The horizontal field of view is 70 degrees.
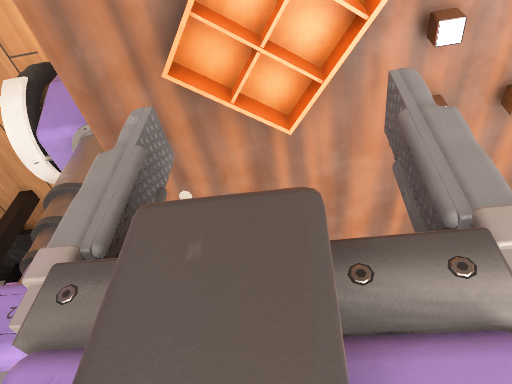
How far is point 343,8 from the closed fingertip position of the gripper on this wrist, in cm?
19.3

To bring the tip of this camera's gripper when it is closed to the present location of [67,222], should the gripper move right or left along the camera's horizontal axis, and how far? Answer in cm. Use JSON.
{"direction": "left", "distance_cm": 6.2}

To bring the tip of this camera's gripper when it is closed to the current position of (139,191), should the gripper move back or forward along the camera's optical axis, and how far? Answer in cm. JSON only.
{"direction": "back", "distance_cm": 2.3}

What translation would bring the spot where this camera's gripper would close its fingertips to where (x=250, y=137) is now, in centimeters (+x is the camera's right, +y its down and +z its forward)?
(-1.2, -2.8, 23.9)

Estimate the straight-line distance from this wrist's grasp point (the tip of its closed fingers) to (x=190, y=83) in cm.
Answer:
18.8

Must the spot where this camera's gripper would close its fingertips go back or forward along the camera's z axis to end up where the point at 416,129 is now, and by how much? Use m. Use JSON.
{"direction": "back", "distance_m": 0.044}

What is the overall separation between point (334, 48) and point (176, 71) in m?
0.140

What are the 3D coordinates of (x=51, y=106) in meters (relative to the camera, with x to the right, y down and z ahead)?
(-0.514, -0.215, 0.911)

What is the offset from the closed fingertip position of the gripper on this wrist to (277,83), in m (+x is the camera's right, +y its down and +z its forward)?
(0.014, -0.071, 0.188)

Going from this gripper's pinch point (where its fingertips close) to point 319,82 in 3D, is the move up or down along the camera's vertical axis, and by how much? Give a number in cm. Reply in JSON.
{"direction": "up", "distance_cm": 6.3}

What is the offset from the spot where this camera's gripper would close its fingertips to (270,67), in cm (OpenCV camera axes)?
(0.7, -8.2, 17.7)

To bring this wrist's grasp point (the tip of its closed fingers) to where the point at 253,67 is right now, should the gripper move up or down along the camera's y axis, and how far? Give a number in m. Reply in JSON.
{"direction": "up", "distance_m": 0.082}

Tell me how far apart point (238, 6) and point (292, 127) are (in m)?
0.114

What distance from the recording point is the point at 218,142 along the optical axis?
0.400 meters

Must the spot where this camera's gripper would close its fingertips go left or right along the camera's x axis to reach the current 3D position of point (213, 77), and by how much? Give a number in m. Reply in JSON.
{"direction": "left", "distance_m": 0.046}

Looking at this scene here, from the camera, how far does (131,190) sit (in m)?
0.121

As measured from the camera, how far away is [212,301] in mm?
45

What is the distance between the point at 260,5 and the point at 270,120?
9.8 cm

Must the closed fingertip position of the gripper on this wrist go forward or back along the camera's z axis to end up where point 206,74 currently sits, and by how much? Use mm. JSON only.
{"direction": "forward", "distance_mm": 183}

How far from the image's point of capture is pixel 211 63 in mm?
331
